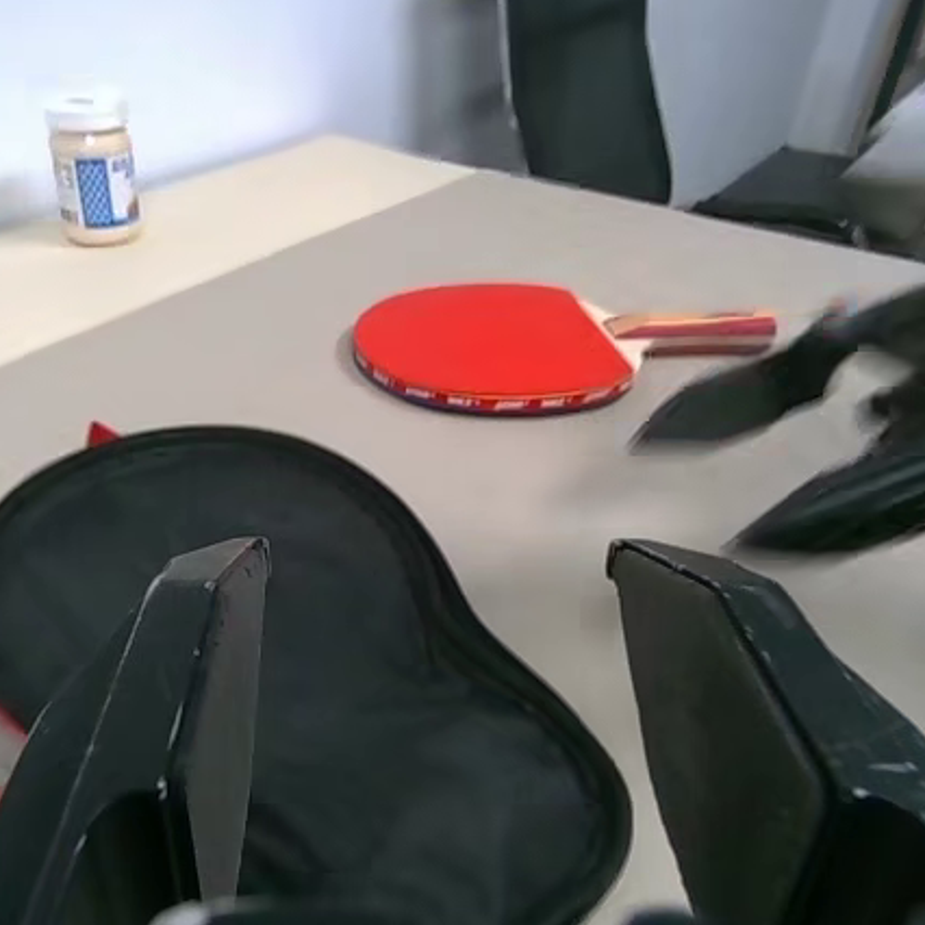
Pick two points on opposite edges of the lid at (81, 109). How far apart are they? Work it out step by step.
Actual size ≈ 6.1 cm
Edge pixels: (46, 109), (127, 109)
Apparent size = 127 - 46 = 81 px
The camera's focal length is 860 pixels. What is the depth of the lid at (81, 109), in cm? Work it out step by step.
Distance from the camera = focal length · actual size / apparent size = 860 · 6.1 / 81 = 64.8 cm
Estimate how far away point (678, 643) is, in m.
0.086
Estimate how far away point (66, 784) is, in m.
0.061
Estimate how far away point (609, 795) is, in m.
0.257
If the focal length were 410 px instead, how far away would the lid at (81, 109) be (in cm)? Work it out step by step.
Distance from the camera = focal length · actual size / apparent size = 410 · 6.1 / 81 = 30.9 cm
